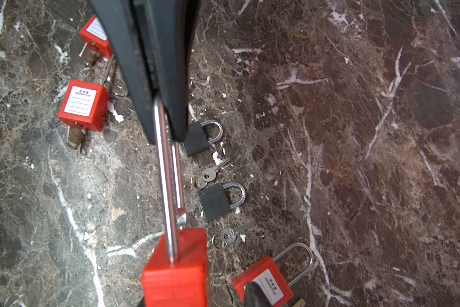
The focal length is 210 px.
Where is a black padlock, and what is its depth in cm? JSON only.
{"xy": [217, 207], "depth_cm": 22.6}
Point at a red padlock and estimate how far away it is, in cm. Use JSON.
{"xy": [263, 272], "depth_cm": 20.7}
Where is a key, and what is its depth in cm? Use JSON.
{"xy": [209, 175], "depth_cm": 24.1}
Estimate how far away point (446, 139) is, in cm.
26.9
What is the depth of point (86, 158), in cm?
24.1
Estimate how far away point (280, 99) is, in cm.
26.9
